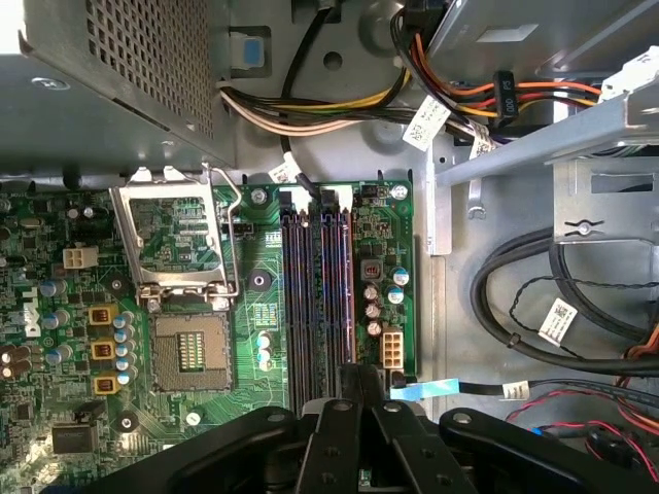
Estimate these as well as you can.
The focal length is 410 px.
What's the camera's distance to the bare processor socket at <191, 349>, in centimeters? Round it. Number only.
21

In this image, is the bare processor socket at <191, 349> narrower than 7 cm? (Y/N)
Y

